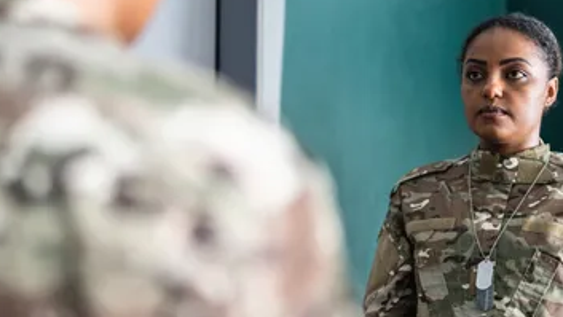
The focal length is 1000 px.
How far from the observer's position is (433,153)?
108cm

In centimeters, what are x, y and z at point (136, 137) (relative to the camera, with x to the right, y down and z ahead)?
(-5, -1, 34)

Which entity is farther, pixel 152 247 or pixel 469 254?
pixel 469 254

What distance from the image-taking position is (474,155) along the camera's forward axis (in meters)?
1.07

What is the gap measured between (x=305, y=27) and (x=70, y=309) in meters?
0.85

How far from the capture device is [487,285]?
1.02 metres

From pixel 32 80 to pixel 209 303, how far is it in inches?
3.9

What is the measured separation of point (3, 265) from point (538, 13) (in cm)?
80

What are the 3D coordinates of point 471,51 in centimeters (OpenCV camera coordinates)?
(20, -11, 106)

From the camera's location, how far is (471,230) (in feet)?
3.44

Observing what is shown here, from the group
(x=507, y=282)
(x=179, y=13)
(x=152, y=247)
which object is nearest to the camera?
(x=152, y=247)

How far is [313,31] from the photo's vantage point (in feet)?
3.73

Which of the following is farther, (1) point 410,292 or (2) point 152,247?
(1) point 410,292

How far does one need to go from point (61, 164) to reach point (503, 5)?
78 centimetres

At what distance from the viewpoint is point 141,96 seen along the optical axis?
34 centimetres

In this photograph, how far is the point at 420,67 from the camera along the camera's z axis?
1075 millimetres

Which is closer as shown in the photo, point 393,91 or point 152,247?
point 152,247

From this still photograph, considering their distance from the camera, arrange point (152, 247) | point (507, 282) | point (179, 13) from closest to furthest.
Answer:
point (152, 247), point (507, 282), point (179, 13)

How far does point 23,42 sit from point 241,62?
85 centimetres

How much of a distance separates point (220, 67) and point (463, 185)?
33 centimetres

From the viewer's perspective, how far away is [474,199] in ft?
3.49

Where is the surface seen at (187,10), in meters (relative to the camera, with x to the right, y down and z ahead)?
(-0.11, -0.18, 1.21)

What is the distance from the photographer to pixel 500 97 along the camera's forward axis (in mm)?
1055
